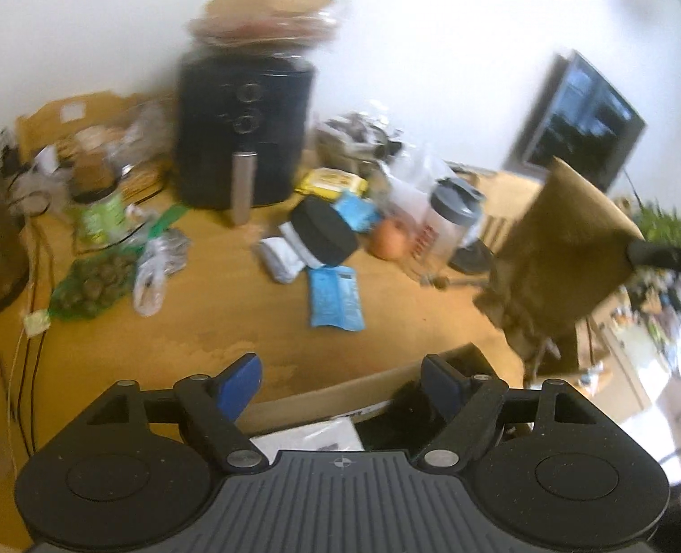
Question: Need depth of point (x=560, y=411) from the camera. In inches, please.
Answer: 3.0

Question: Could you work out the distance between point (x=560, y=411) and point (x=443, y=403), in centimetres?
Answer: 4.4

